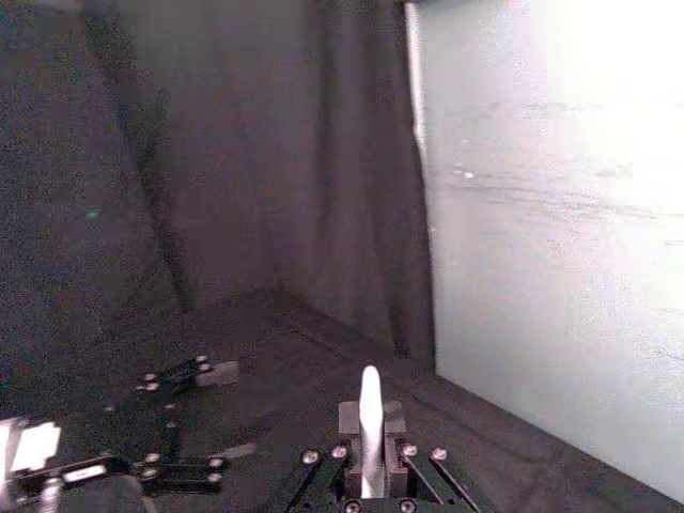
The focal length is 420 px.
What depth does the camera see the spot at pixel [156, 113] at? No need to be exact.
Seen from the camera, the spot at pixel [156, 113] lies at a depth of 65 centimeters.
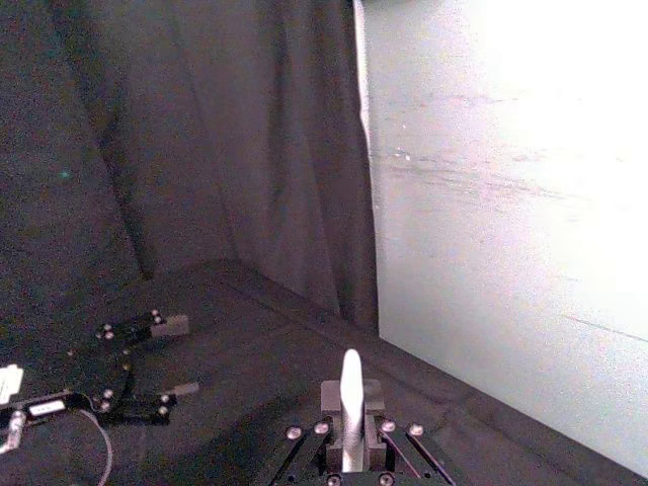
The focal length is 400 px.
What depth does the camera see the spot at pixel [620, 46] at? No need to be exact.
Seen from the camera, the spot at pixel [620, 46] lies at a depth of 49 centimeters.
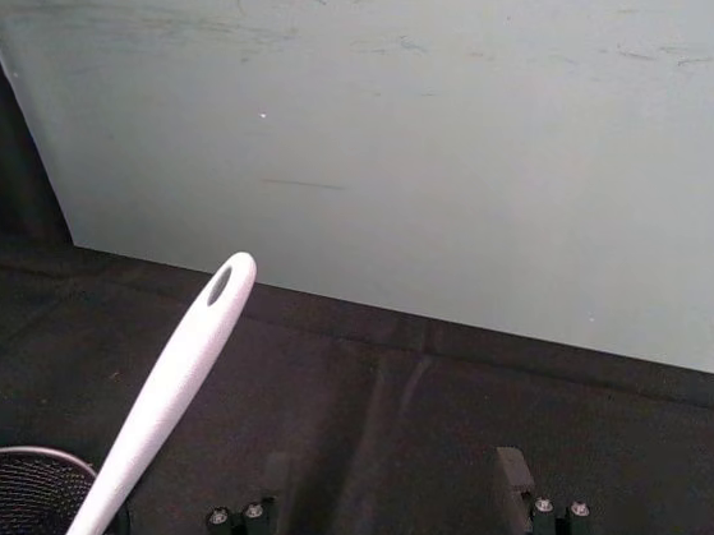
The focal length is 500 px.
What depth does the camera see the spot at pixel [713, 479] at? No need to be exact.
Seen from the camera, the spot at pixel [713, 479] lies at a depth of 26 centimeters.
